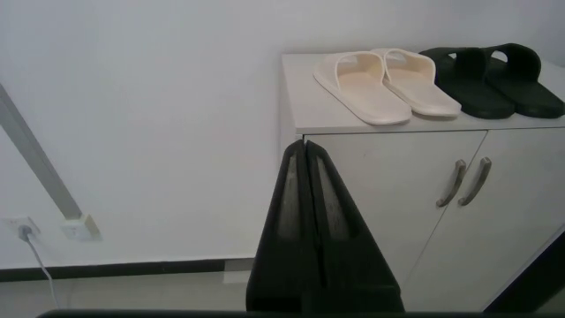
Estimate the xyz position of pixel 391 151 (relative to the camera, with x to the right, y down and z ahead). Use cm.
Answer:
(12.2, -1.2, 32.1)

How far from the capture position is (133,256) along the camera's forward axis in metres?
0.77

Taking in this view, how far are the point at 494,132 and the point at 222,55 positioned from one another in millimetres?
401

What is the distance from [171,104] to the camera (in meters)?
0.52

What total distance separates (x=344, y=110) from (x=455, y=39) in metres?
0.35

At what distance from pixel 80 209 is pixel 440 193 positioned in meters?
0.73

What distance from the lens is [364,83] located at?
344 millimetres

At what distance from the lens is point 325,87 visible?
0.36m

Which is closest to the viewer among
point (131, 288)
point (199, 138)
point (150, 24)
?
point (150, 24)

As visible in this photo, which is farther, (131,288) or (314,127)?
(131,288)

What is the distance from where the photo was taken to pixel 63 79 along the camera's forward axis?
0.48 meters

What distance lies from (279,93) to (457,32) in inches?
13.00

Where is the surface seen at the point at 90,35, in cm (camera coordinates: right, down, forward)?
(-29.8, -19.6, 44.5)

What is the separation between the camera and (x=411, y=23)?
48.5cm

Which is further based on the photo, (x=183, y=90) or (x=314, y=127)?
(x=183, y=90)

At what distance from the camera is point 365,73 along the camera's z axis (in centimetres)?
36.3

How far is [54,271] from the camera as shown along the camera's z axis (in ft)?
2.54

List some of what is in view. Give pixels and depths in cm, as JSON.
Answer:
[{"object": "handles", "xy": [458, 181], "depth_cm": 35.3}]
